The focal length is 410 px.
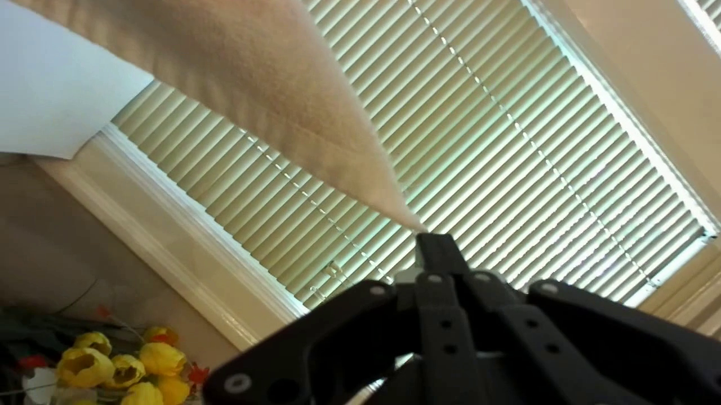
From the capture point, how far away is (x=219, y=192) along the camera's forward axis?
0.626 metres

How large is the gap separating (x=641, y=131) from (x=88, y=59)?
773 mm

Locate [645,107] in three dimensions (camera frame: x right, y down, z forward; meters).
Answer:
(0.434, -0.151, 0.635)

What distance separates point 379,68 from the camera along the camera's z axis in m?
0.622

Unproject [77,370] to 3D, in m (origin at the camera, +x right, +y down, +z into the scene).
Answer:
(-0.348, 0.202, 0.503)

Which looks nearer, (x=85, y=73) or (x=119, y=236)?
(x=85, y=73)

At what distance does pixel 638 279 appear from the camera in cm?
70.3

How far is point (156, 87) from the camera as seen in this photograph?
1.973 feet

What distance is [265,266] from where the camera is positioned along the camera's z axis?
25.53 inches

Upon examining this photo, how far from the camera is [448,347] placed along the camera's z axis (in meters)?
0.089

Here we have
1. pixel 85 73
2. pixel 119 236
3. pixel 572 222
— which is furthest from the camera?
pixel 572 222

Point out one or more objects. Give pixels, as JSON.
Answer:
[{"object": "towel", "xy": [265, 78]}]

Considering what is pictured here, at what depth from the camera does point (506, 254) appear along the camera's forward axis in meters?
0.679

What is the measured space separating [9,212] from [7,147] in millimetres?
172

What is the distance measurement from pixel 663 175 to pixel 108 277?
2.931ft

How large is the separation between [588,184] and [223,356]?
645 mm

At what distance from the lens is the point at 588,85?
65.7cm
